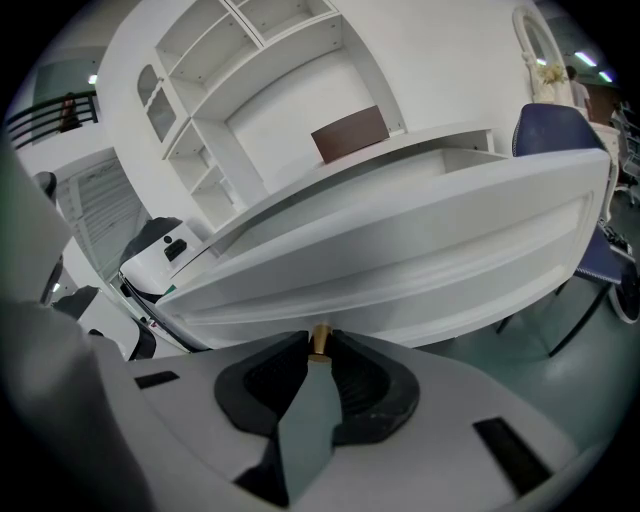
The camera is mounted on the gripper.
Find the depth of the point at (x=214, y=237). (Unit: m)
0.272 metres.
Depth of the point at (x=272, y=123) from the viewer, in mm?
572 millimetres.
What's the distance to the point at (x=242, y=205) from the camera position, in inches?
33.2 inches.
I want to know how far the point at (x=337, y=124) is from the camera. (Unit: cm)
32.2 centimetres.
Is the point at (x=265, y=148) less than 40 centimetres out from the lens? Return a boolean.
False
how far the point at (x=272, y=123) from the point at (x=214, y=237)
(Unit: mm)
675 millimetres.
